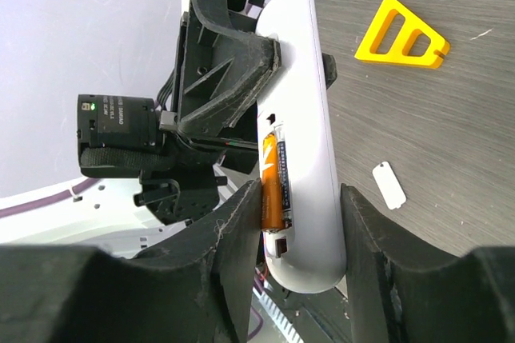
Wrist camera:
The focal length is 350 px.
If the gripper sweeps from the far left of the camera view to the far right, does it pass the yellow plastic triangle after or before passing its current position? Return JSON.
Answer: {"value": "after"}
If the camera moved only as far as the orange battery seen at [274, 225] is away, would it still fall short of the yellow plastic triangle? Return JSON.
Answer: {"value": "yes"}
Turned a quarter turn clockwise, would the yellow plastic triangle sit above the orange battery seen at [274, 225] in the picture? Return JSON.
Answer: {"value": "no"}
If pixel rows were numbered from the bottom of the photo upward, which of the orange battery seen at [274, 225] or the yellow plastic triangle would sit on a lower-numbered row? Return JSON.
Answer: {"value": "the orange battery"}
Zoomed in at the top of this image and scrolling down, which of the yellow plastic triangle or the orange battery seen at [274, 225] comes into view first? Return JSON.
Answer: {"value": "the yellow plastic triangle"}
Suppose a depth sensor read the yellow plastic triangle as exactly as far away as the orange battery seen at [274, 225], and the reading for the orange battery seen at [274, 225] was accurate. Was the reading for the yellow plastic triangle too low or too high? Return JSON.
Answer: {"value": "too low"}
